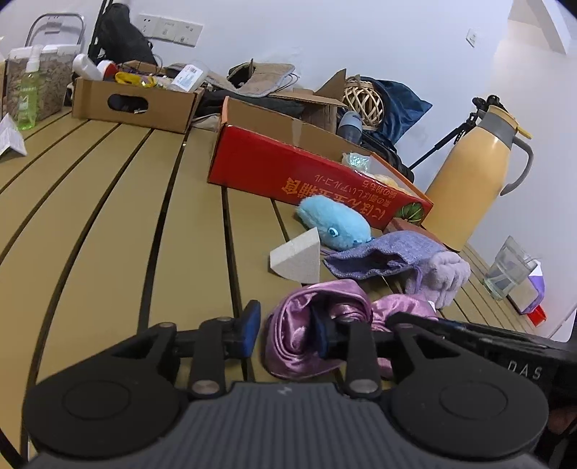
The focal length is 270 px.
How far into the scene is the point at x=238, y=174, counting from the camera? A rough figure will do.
In camera coordinates, the point at x=238, y=174 has a depth of 284 mm.

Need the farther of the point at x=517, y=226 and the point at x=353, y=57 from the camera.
Measured from the camera, the farther of the point at x=517, y=226 and the point at x=353, y=57 is the point at x=517, y=226.

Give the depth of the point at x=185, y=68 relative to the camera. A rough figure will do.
Looking through the camera, the point at x=185, y=68 is about 349 mm away.

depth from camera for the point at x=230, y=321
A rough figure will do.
The point at x=230, y=321 sits 111 mm from the camera.

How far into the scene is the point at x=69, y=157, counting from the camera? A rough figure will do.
The estimated depth of the point at x=69, y=157 from the camera is 220 mm.

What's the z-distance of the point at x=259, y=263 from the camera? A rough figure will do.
Relative to the camera, the point at x=259, y=263 sits at a depth of 215 mm.

